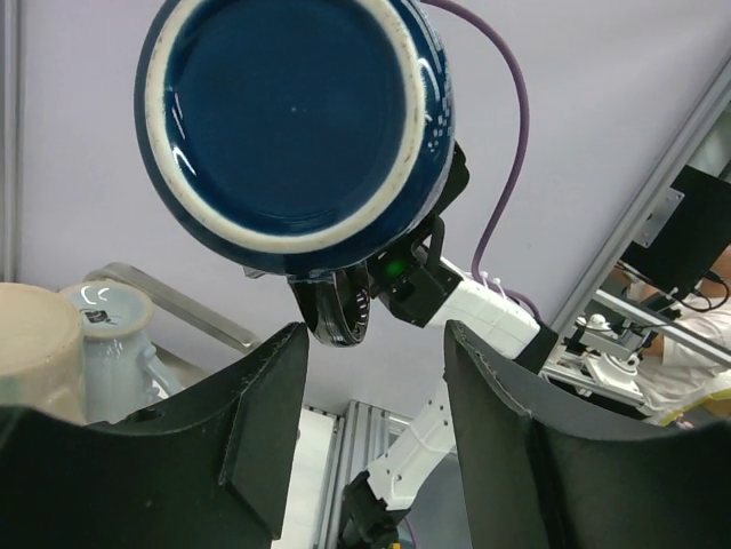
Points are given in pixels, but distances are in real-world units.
A straight line from the point at [355, 479] to the point at [473, 455] would be twenty-three inches long.
A straight line from the point at [295, 470] to the point at [427, 299] would be twenty-two inches long.
A straight line from the point at [569, 498] to the point at [78, 159] would be thirty-six inches long.
Looking at the point at [295, 470] and the point at [569, 498], the one further back is the point at [295, 470].
